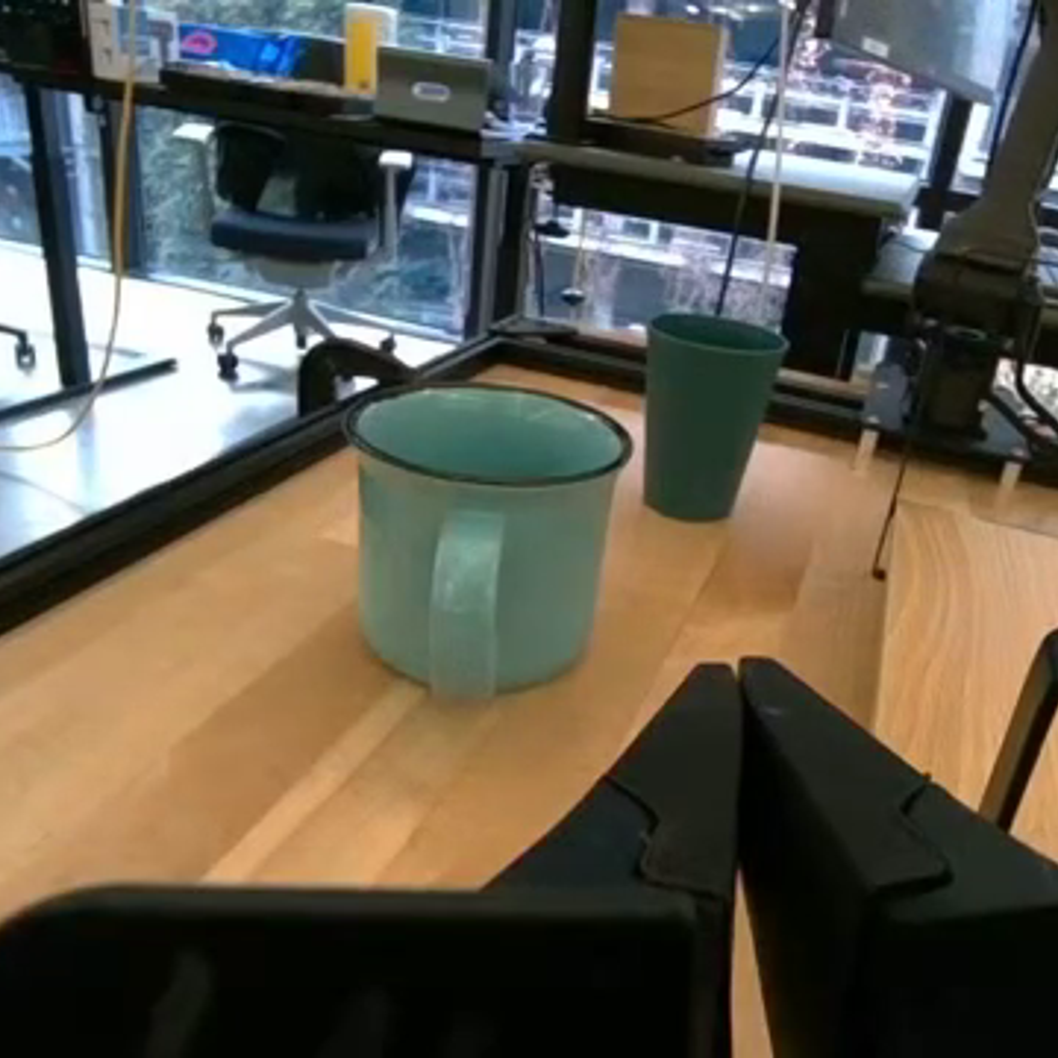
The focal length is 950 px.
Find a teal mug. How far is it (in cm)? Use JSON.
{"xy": [480, 562], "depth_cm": 32.7}
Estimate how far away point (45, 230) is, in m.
2.175
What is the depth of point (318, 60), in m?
2.079
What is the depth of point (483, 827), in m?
0.317
